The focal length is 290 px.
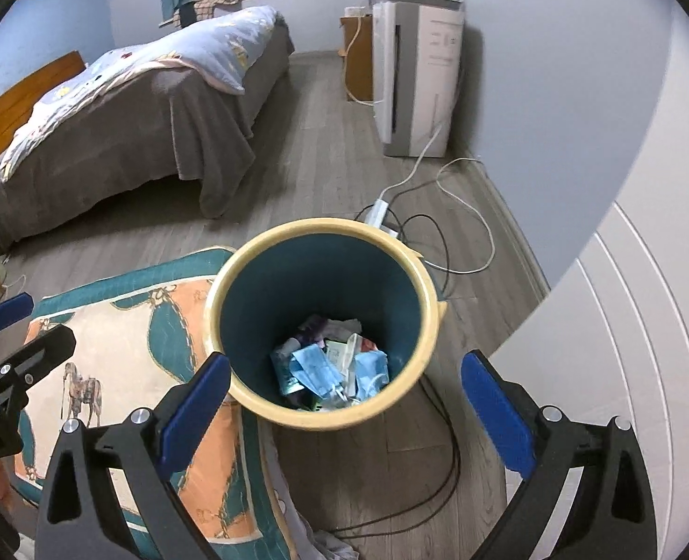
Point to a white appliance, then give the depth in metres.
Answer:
[419, 74], 0.696 metres

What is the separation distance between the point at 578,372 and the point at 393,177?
777mm

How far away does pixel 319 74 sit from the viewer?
1783mm

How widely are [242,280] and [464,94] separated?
0.936m

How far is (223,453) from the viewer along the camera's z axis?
0.760 ft

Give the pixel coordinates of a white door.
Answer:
[630,321]

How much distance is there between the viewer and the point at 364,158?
94.8 centimetres

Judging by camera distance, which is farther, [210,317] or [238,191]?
[238,191]

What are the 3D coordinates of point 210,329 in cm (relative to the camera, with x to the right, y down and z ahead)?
(-14.4, 5.3, 28.3)

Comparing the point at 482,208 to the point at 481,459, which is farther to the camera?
the point at 482,208

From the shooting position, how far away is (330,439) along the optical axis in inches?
17.46

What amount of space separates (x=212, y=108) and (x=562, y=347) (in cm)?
91.9

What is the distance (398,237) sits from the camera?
2.339ft

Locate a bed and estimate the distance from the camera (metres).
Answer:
[139, 111], 0.545 metres

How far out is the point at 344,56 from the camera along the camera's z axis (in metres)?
1.153

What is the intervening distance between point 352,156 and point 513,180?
0.561 metres

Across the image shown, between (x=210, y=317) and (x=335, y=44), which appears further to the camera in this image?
(x=335, y=44)

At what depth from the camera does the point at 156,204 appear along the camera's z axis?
0.867m

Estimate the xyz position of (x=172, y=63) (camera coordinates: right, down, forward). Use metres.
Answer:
(-0.453, -0.567, 0.490)

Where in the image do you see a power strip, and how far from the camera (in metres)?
[378, 209], 0.680 metres

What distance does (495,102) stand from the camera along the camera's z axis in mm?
610
